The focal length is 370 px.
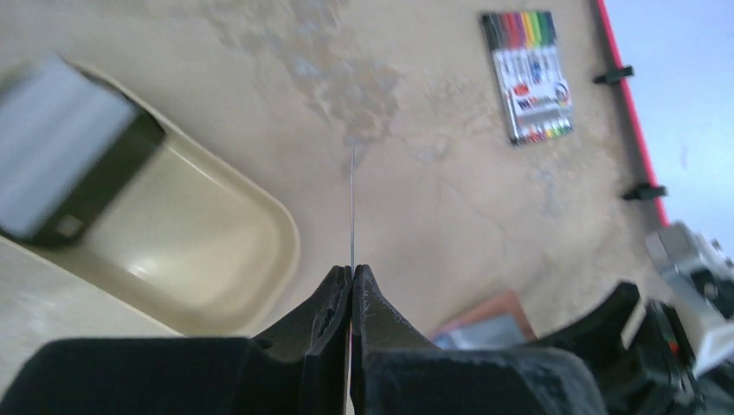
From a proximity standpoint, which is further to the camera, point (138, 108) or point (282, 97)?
point (282, 97)

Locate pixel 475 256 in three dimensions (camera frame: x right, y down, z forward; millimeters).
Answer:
(103, 45, 372)

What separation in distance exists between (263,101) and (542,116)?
295 millimetres

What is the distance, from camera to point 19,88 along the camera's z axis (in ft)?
0.611

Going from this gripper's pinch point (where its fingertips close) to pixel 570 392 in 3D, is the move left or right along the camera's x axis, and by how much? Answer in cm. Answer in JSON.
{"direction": "right", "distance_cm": 2.4}

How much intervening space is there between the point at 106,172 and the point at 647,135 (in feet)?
1.802

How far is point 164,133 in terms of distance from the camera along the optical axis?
0.248 meters

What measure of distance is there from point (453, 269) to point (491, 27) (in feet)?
0.826

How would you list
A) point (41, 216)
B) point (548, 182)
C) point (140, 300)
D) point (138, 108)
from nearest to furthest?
point (41, 216), point (138, 108), point (140, 300), point (548, 182)

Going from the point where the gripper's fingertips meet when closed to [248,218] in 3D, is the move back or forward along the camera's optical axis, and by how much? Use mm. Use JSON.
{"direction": "forward", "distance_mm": 129}

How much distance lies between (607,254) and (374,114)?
0.350m

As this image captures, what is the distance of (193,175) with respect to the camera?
264 mm

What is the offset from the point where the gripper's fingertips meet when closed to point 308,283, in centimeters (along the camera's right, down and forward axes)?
(-4.3, 3.3, 15.0)

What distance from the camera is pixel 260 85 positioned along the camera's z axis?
0.289 m

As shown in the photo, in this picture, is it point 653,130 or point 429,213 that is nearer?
point 429,213

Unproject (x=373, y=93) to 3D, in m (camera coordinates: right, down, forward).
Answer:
(0.001, -0.105, 0.332)

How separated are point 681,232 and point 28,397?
27.5cm

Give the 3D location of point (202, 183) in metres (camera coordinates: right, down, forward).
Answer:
(-0.122, -0.020, 0.266)

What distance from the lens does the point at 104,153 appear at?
197 mm

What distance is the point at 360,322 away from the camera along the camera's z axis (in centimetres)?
8.6

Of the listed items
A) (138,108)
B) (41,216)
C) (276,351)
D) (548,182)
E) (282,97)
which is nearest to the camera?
(276,351)

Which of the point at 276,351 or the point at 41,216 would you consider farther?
the point at 41,216

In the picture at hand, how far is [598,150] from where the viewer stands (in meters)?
0.464

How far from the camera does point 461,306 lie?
0.362 meters

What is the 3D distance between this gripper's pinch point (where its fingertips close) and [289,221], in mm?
143

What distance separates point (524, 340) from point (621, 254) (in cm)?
23.9

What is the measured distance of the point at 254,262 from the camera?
0.277m
